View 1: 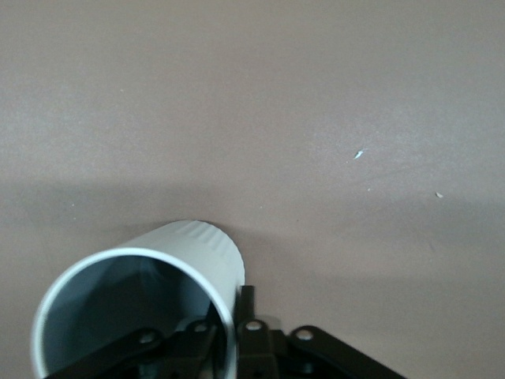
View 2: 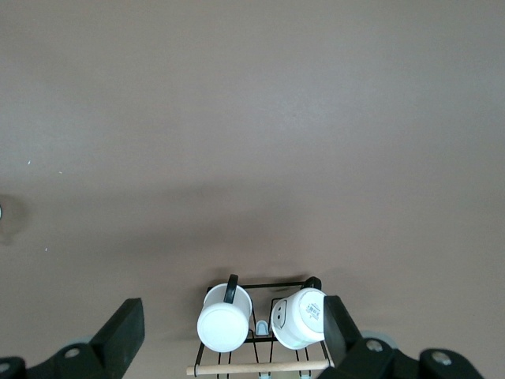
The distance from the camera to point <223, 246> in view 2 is 63.5 cm.
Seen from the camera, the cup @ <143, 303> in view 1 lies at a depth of 19.5 cm.
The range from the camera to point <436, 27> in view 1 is 20.5 cm.
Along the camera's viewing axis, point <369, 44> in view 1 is 20.6 cm out.
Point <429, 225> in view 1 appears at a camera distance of 21.1 cm.
